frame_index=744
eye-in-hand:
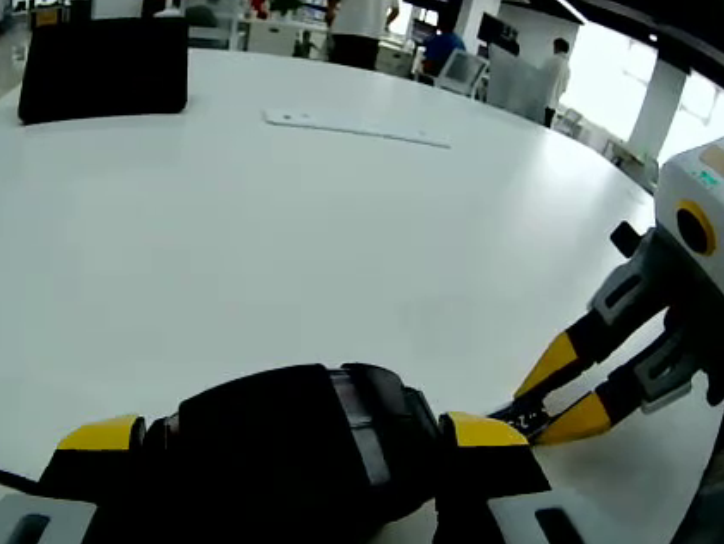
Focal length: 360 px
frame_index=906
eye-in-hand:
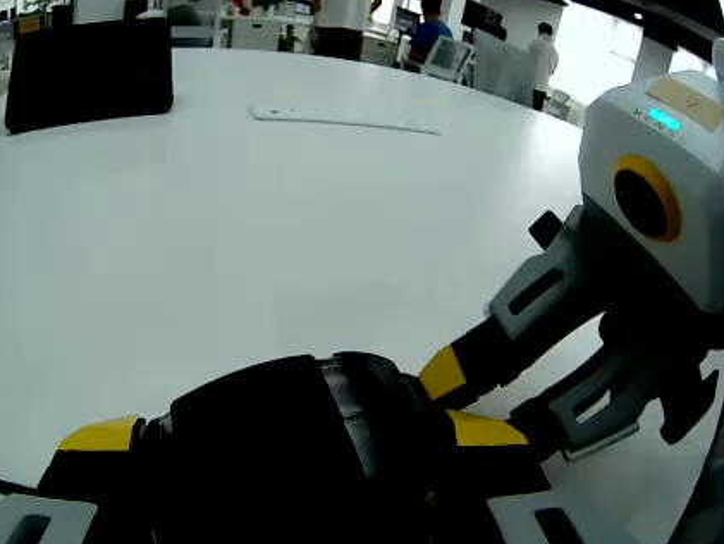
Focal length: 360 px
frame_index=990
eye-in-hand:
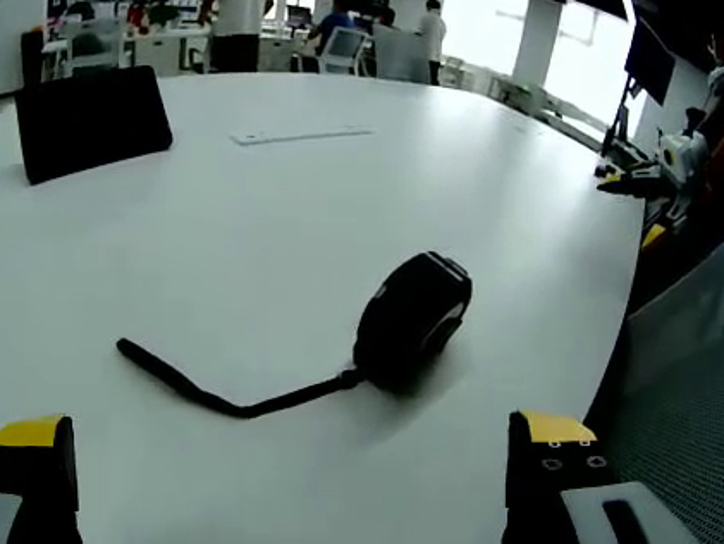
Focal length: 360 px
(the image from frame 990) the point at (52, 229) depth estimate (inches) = 10.8
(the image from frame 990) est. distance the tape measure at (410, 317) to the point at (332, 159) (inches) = 15.1
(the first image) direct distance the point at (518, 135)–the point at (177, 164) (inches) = 32.4
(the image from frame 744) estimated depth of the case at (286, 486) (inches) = 2.6
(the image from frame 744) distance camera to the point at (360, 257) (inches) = 10.1
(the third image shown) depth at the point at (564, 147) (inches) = 47.4
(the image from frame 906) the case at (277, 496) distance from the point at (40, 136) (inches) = 16.7
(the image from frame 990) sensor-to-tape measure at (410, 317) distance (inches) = 8.8
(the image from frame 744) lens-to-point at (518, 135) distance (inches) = 32.5
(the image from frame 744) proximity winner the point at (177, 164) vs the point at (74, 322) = point at (74, 322)
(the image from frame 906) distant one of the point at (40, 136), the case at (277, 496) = point at (40, 136)
